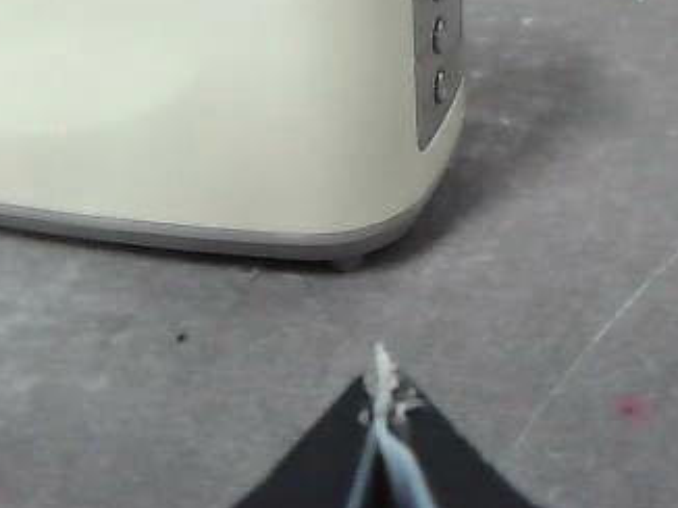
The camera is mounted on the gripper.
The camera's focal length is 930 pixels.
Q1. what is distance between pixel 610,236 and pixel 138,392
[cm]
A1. roughly 19.3 centimetres

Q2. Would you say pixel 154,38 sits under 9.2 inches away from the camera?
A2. no

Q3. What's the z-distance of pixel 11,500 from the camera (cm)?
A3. roughly 28.5 centimetres

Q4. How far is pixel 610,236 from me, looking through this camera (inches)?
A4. roughly 14.8 inches

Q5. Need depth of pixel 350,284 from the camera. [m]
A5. roughly 0.362 metres

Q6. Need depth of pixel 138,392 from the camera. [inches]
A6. roughly 12.6 inches

